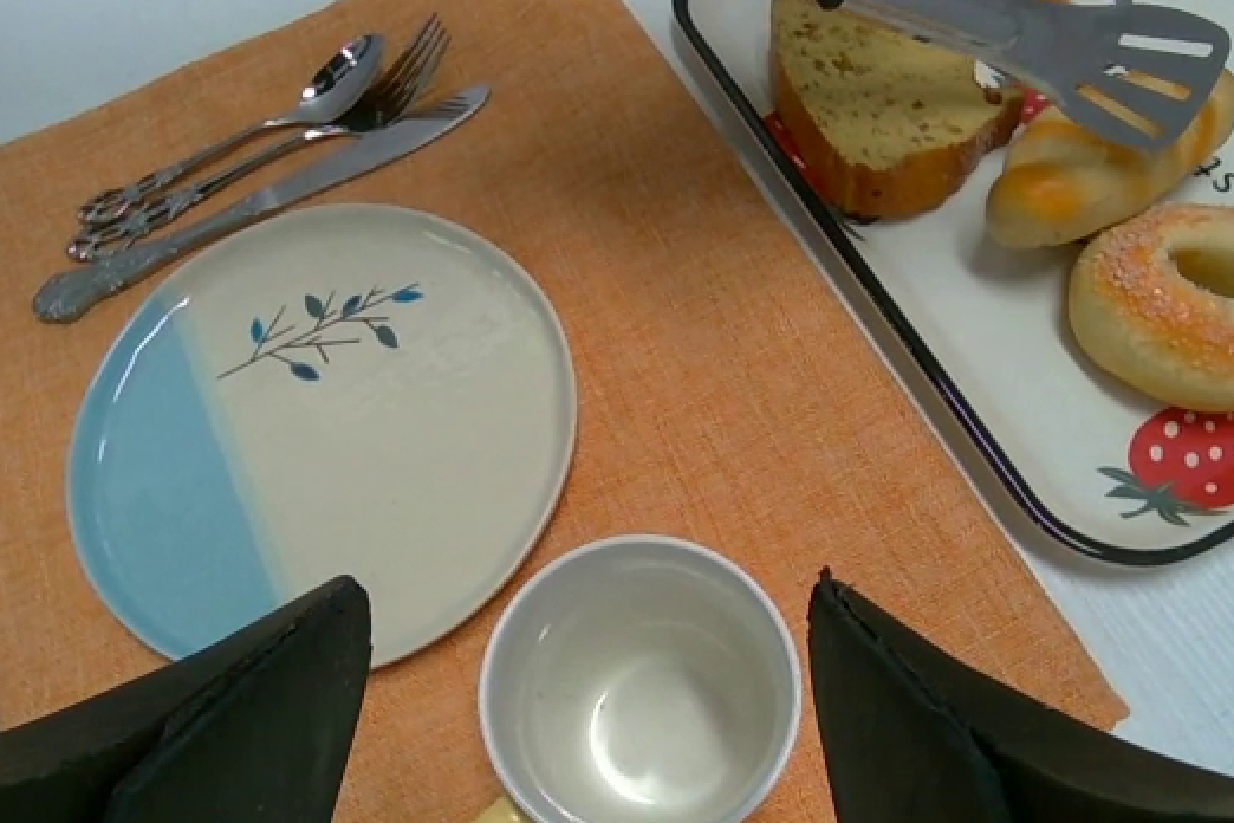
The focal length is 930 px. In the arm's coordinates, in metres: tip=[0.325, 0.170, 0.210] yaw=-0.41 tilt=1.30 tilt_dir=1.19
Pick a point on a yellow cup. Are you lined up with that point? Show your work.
Yellow cup: pixel (639, 675)
Spot straight below the gripper: (645, 758)
Offset right in the picture ≈ -0.002 m
Offset up in the picture ≈ 0.027 m
Picture right, in the arm's axes = (cos(yaw), sin(yaw)) = (cos(-0.41), sin(-0.41)) = (0.917, -0.399)
Picture up, in the arm's axes = (-sin(yaw), cos(yaw)) = (0.399, 0.917)
Move = offset right × picture right + offset up × picture up = -0.002 × (0.917, -0.399) + 0.027 × (0.399, 0.917) = (0.009, 0.026) m
New position = tip + move = (0.325, 0.170) + (0.009, 0.026) = (0.334, 0.196) m
Length of the move = √(0.009² + 0.026²) = 0.028 m
Lined up (within 0.02 m)? 0.028 ≥ 0.02, so no
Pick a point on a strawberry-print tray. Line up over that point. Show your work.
Strawberry-print tray: pixel (1128, 478)
Spot straight below the gripper: (645, 758)
Offset right in the picture ≈ 0.180 m
Offset up in the picture ≈ 0.102 m
Picture right, in the arm's axes = (cos(yaw), sin(yaw)) = (cos(-0.41), sin(-0.41)) = (0.917, -0.399)
Picture up, in the arm's axes = (-sin(yaw), cos(yaw)) = (0.399, 0.917)
Move = offset right × picture right + offset up × picture up = 0.180 × (0.917, -0.399) + 0.102 × (0.399, 0.917) = (0.206, 0.022) m
New position = tip + move = (0.325, 0.170) + (0.206, 0.022) = (0.531, 0.192) m
Length of the move = √(0.206² + 0.022²) = 0.207 m
Lined up before the move (within 0.02 m)? 0.207 ≥ 0.02, so no
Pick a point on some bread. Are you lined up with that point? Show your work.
Bread: pixel (887, 112)
Spot straight below the gripper: (645, 758)
Offset right in the picture ≈ 0.102 m
Offset up in the picture ≈ 0.259 m
Picture right, in the arm's axes = (cos(yaw), sin(yaw)) = (cos(-0.41), sin(-0.41)) = (0.917, -0.399)
Picture up, in the arm's axes = (-sin(yaw), cos(yaw)) = (0.399, 0.917)
Move = offset right × picture right + offset up × picture up = 0.102 × (0.917, -0.399) + 0.259 × (0.399, 0.917) = (0.197, 0.197) m
New position = tip + move = (0.325, 0.170) + (0.197, 0.197) = (0.522, 0.367) m
Length of the move = √(0.197² + 0.197²) = 0.279 m
Lined up (within 0.02 m)? 0.279 ≥ 0.02, so no
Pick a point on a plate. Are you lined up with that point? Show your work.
Plate: pixel (339, 396)
Spot straight below the gripper: (645, 758)
Offset right in the picture ≈ -0.127 m
Offset up in the picture ≈ 0.144 m
Picture right, in the arm's axes = (cos(yaw), sin(yaw)) = (cos(-0.41), sin(-0.41)) = (0.917, -0.399)
Picture up, in the arm's axes = (-sin(yaw), cos(yaw)) = (0.399, 0.917)
Move = offset right × picture right + offset up × picture up = -0.127 × (0.917, -0.399) + 0.144 × (0.399, 0.917) = (-0.059, 0.183) m
New position = tip + move = (0.325, 0.170) + (-0.059, 0.183) = (0.266, 0.353) m
Length of the move = √((-0.059)² + 0.183²) = 0.192 m
Lined up (within 0.02 m)? 0.192 ≥ 0.02, so no
